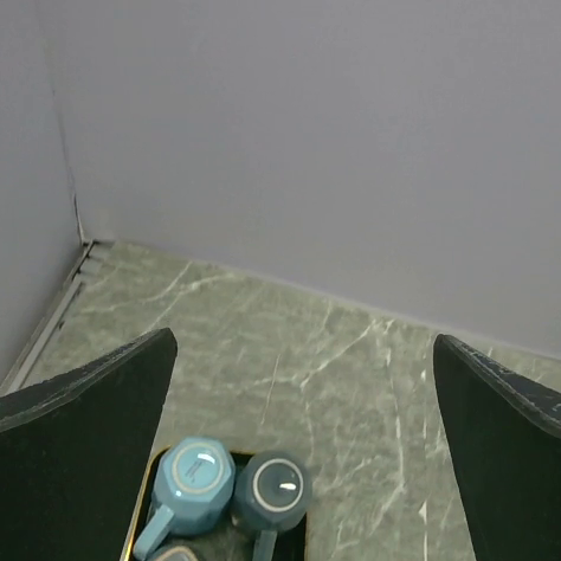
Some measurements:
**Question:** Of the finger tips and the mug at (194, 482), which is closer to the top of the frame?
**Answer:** the finger tips

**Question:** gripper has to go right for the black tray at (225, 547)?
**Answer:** no

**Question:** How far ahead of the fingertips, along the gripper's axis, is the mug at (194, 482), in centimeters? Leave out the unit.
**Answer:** 4.8

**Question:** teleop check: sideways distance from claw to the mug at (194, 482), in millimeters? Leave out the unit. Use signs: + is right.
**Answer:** -109

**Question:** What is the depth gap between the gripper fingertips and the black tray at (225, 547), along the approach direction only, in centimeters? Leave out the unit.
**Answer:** 1.6

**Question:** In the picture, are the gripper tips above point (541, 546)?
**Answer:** yes

